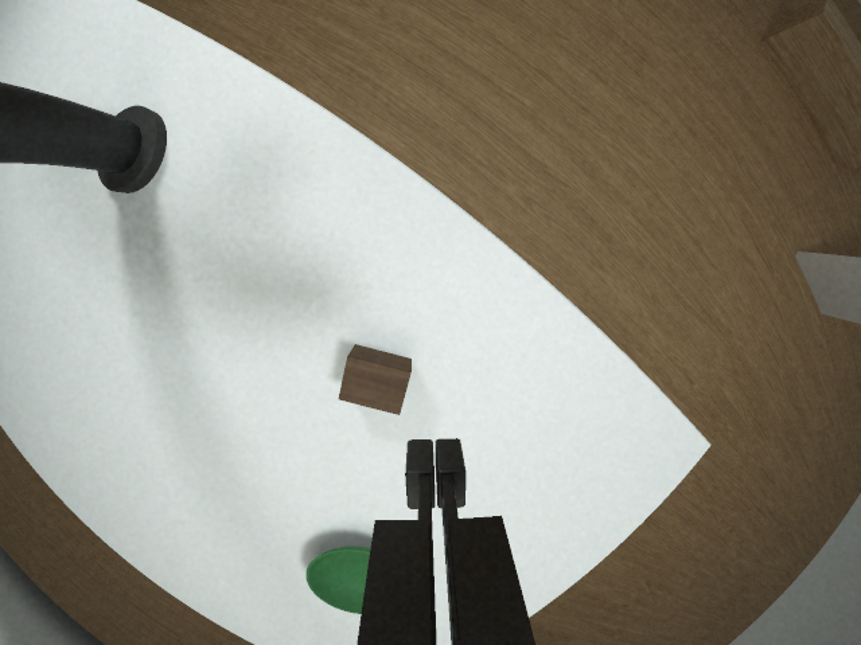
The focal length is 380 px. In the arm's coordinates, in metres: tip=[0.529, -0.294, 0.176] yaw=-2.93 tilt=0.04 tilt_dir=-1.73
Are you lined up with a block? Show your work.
Block: at (376, 379)
Where the gripper would land: (424, 336)
Error right in the image ≈ -0.039 m
Error up in the image ≈ -0.024 m
Image right, in the arm's axes = (cos(yaw), sin(yaw)) = (cos(-2.93), sin(-2.93)) = (-0.978, -0.210)
Image up, in the arm's axes = (-sin(yaw), cos(yaw)) = (0.210, -0.978)
Move = error right × image right + error up × image up = -0.039 × (-0.978, -0.210) + (-0.024) × (0.210, -0.978) = (0.033, 0.032) m
New position = tip + move = (0.529, -0.294) + (0.033, 0.032) = (0.562, -0.262) m
Distance to move = √(0.033² + 0.032²) = 0.046 m
Lined up (within 0.02 m)? 0.046 ≥ 0.02, so no
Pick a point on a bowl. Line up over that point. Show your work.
Bowl: at (341, 577)
Where the gripper would land: (424, 336)
Error right in the image ≈ -0.107 m
Error up in the image ≈ -0.293 m
Image right, in the arm's axes = (cos(yaw), sin(yaw)) = (cos(-2.93), sin(-2.93)) = (-0.978, -0.210)
Image up, in the arm's axes = (-sin(yaw), cos(yaw)) = (0.210, -0.978)
Move = error right × image right + error up × image up = -0.107 × (-0.978, -0.210) + (-0.293) × (0.210, -0.978) = (0.043, 0.309) m
New position = tip + move = (0.529, -0.294) + (0.043, 0.309) = (0.572, 0.015) m
Distance to move = √(0.043² + 0.309²) = 0.312 m
Lined up before the move (within 0.02 m)? 0.312 ≥ 0.02, so no
